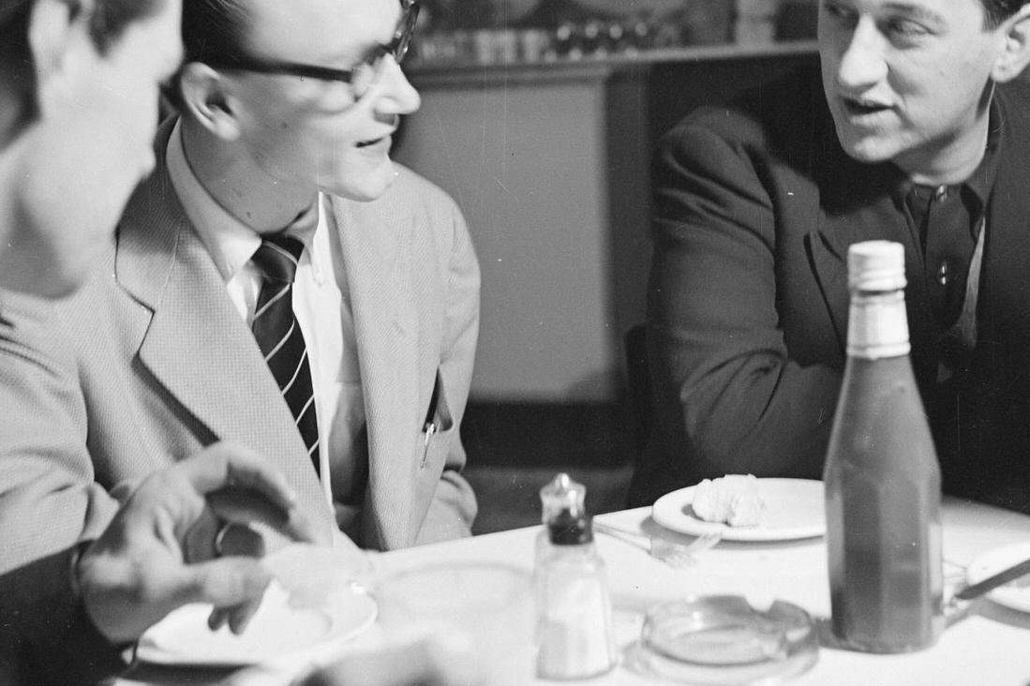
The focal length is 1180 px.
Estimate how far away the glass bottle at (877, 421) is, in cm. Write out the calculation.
Endpoints: (874, 241), (887, 653)
Actual size ≈ 31.4 cm
Apparent size = √((887 - 874)² + (653 - 241)²) = 412 px
Distance from the camera = focal length × actual size / apparent size = 1180 × 31.4 / 412 = 89.9 cm
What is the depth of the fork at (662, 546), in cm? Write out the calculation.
Endpoints: (593, 526), (720, 541)
Actual size ≈ 12.3 cm
Apparent size = √((720 - 593)² + (541 - 526)²) = 128 px
Distance from the camera = focal length × actual size / apparent size = 1180 × 12.3 / 128 = 113.4 cm
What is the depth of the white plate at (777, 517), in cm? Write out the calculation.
Endpoints: (650, 510), (825, 510)
Actual size ≈ 17.5 cm
Apparent size = 825 - 650 = 175 px
Distance from the camera = focal length × actual size / apparent size = 1180 × 17.5 / 175 = 118.0 cm
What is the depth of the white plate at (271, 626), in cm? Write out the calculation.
Endpoints: (138, 659), (372, 598)
Actual size ≈ 19.2 cm
Apparent size = √((372 - 138)² + (659 - 598)²) = 242 px
Distance from the camera = focal length × actual size / apparent size = 1180 × 19.2 / 242 = 93.6 cm
